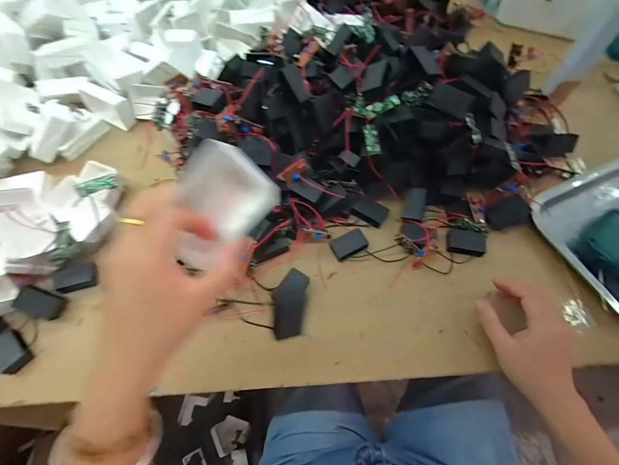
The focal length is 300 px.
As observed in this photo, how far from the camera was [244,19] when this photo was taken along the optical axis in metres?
0.561

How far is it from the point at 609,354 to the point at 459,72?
1.307 ft

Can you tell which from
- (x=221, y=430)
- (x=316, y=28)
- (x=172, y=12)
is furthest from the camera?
(x=221, y=430)

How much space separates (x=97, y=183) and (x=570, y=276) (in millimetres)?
620

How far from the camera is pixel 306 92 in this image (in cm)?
40.3

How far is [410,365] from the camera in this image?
0.359m

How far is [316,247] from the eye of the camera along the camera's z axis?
413 mm

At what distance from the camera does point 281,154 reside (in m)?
0.427

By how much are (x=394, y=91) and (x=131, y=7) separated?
24.76 inches

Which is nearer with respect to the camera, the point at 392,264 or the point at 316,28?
the point at 392,264

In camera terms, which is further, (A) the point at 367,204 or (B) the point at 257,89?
(A) the point at 367,204

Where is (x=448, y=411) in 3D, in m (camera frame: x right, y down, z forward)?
(0.238, 0.304, 0.493)

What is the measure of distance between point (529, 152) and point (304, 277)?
0.370m

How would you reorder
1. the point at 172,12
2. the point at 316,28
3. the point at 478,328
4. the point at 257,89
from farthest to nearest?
the point at 172,12 → the point at 316,28 → the point at 257,89 → the point at 478,328

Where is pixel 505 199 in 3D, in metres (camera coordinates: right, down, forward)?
(0.276, -0.046, 0.412)

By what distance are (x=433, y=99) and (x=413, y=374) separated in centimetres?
34.5

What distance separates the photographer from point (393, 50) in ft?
1.378

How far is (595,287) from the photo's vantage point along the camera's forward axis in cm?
35.9

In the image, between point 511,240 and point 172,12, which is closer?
point 511,240

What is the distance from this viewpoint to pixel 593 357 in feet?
1.115

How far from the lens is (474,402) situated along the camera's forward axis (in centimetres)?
48.0

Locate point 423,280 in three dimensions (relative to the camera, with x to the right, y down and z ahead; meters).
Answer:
(0.154, 0.065, 0.393)

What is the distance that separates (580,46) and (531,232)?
31.0 centimetres
